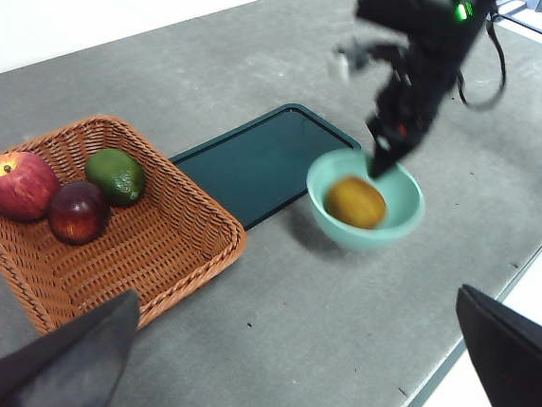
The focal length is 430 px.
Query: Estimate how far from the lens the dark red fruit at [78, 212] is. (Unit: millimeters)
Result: around 444 millimeters
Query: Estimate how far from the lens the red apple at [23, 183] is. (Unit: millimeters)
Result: around 450 millimeters
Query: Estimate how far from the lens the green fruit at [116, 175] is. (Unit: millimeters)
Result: around 486 millimeters
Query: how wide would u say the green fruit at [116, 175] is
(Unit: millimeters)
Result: around 50 millimeters
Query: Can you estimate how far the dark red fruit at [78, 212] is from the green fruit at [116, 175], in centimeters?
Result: around 6.1 centimeters
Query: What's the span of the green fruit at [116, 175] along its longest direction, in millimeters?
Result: around 75 millimeters
